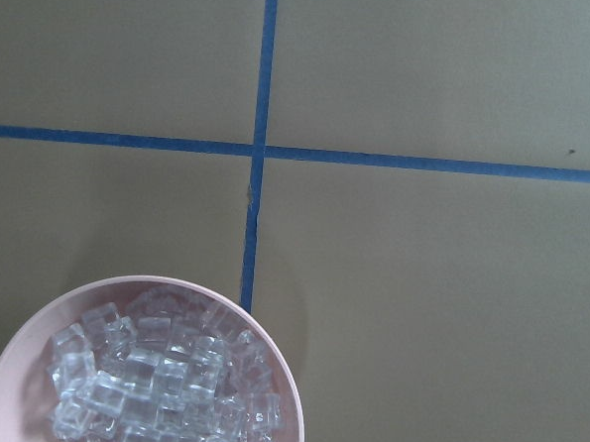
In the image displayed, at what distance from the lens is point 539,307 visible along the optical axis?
383mm

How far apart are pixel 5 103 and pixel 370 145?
307mm

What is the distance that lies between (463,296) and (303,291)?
5.23 inches

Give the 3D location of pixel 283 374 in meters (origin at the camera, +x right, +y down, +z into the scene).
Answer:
(-0.008, 0.098, 0.296)

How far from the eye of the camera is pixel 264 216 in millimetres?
382

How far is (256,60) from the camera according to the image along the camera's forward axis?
14.97 inches

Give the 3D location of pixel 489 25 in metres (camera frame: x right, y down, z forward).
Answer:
(0.162, -0.164, 0.380)

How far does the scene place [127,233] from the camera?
382mm

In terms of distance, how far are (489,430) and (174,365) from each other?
0.264 metres

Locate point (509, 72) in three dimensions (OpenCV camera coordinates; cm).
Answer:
(17.9, -12.4, 38.0)

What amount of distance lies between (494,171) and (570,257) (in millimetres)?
96

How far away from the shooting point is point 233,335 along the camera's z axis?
335 millimetres

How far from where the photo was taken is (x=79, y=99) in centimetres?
38.1

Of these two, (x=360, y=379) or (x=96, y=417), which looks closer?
(x=96, y=417)

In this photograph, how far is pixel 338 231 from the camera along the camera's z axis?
0.382 m

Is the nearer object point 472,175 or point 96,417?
point 96,417

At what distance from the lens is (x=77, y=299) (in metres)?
0.298

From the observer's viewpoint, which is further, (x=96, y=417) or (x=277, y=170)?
(x=277, y=170)

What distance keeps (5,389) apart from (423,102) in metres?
0.370

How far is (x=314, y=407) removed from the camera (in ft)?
1.257

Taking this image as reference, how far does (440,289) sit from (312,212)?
124mm
